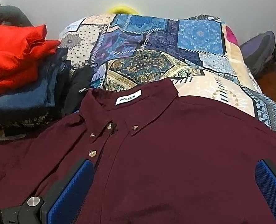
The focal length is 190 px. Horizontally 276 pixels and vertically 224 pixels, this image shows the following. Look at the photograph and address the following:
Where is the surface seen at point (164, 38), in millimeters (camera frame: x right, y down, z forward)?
(96, -279, 689)

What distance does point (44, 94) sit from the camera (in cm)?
36.3

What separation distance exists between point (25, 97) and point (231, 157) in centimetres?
39.3

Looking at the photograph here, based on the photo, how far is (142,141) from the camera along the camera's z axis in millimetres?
265

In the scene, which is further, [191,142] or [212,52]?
[212,52]

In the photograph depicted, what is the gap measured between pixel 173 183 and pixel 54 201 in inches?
5.52

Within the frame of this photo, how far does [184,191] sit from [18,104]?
14.19 inches

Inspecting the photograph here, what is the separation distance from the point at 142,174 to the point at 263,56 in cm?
143.5

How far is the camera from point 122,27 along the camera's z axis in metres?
0.76

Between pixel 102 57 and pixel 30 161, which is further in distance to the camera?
pixel 102 57

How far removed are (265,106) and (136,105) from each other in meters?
0.25

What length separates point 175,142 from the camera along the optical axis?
0.802ft

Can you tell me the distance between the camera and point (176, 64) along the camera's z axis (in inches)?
16.51

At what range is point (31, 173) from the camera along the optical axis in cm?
27.0

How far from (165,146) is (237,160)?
0.305ft

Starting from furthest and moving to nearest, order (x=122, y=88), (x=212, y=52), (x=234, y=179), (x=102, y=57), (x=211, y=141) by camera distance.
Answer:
(x=212, y=52) > (x=102, y=57) > (x=122, y=88) > (x=211, y=141) > (x=234, y=179)

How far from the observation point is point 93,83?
505mm

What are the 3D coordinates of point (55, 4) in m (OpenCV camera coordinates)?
(-0.747, -0.893, 1.348)

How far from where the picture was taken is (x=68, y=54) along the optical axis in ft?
2.08

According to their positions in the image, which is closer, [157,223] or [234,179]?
[157,223]

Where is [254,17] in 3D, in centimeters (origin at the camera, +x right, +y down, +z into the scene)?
(97.9, -82.9, 128.3)

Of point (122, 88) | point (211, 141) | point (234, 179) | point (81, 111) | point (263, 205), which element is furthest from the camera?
point (122, 88)

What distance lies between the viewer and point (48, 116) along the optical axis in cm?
40.8
